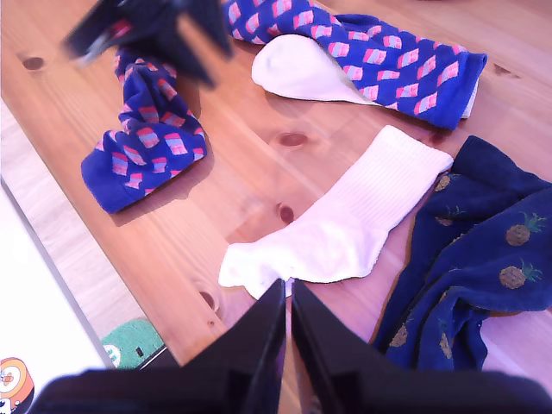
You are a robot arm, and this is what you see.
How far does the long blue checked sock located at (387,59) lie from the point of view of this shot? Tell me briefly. 0.389m or so.
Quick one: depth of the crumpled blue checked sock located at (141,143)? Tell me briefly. Its depth is about 0.352m.
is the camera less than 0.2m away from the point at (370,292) nope
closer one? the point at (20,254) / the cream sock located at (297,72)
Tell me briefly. Looks like the point at (20,254).
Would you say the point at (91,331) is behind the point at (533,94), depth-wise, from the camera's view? nope
